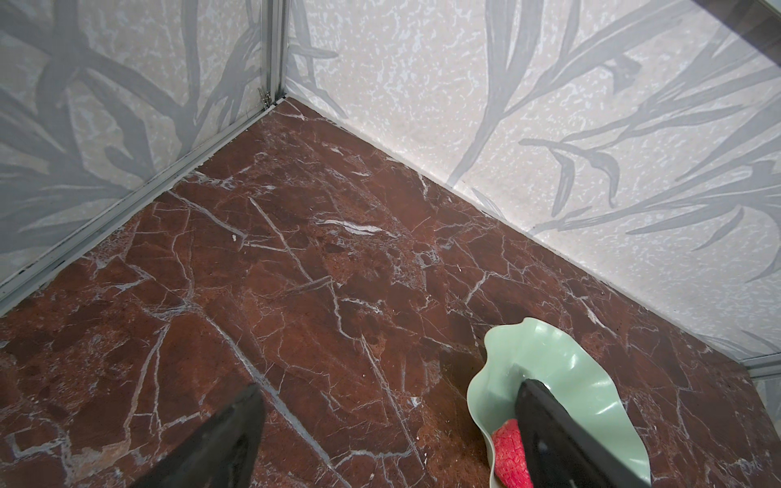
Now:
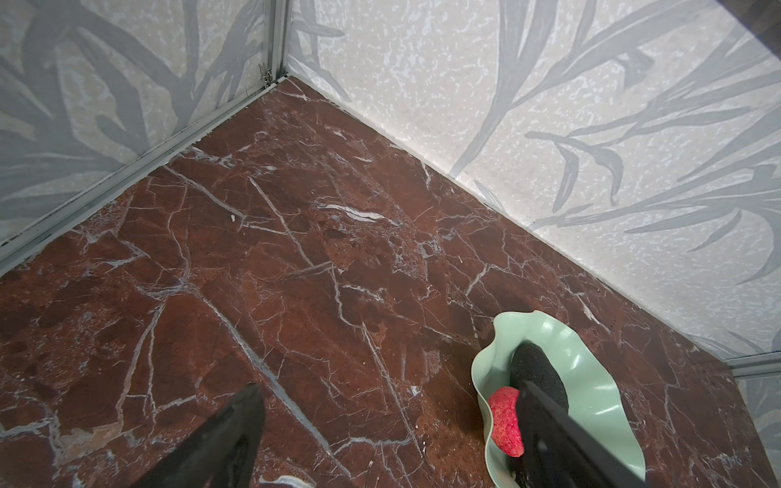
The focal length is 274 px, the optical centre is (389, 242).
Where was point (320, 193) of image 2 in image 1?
[318, 209]
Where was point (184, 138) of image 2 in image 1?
[187, 163]
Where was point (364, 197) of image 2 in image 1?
[361, 211]
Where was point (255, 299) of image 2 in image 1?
[256, 316]
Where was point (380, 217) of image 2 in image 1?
[377, 230]
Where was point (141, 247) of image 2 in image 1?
[147, 270]
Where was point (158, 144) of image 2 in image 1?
[163, 169]
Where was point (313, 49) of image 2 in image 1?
[309, 70]
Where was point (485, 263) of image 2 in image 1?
[484, 270]
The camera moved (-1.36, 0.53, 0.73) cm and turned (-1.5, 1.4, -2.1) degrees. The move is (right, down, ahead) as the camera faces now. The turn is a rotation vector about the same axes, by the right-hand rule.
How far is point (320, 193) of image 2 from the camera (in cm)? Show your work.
Match in image 1: (318, 209)
Lens distortion: small
Corrected for the turn = (318, 209) rotated by (1.5, -1.4, 2.1) degrees = (312, 199)
Shift in x = 312 - 320 = -8 px, too small to triangulate
Depth by eye ≈ 39.0 cm
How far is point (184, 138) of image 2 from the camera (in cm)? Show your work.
Match in image 1: (187, 163)
Lens distortion: small
Corrected for the turn = (187, 163) rotated by (1.5, -1.4, 2.1) degrees = (178, 146)
Shift in y = 146 - 138 = 8 px, too small to triangulate
Depth by eye ≈ 40.0 cm
